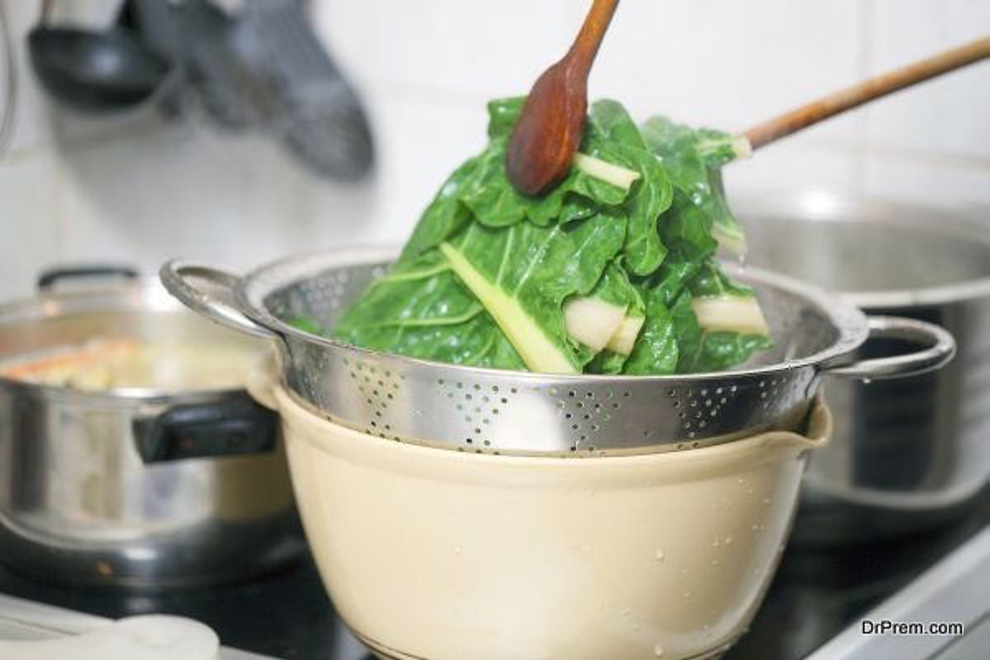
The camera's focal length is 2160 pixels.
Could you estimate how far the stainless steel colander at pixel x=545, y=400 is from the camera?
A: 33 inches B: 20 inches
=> A
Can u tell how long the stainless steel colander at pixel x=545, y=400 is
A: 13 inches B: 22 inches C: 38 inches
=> A
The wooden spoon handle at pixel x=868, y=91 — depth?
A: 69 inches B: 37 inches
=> B
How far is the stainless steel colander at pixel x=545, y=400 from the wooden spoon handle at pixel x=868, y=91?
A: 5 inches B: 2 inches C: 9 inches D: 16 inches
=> C
